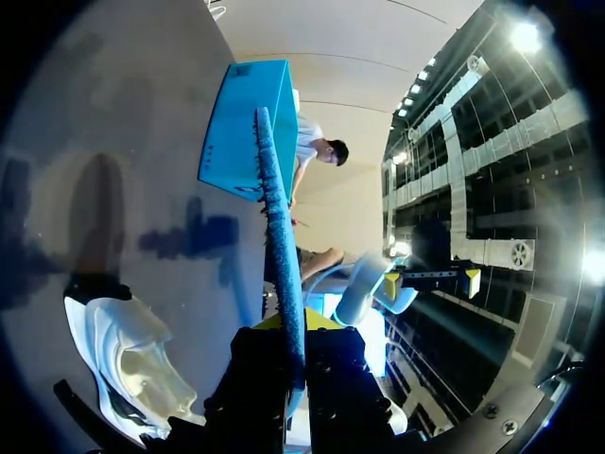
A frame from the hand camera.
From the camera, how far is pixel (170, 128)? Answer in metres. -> About 0.229 m.
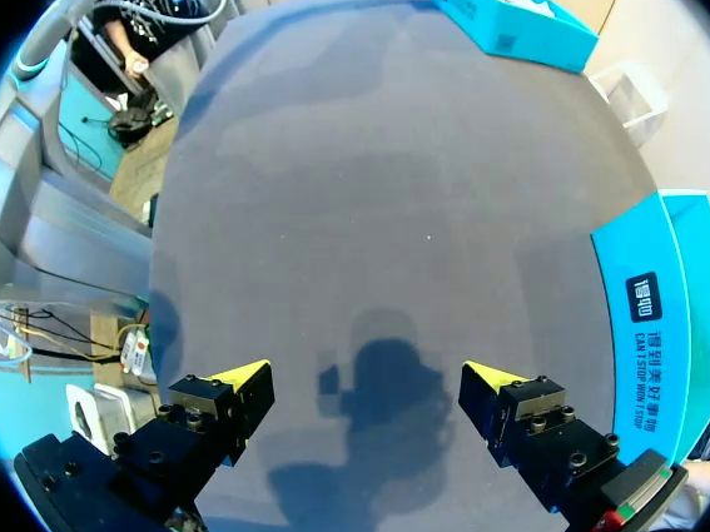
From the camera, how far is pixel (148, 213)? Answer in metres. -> About 0.868 m.
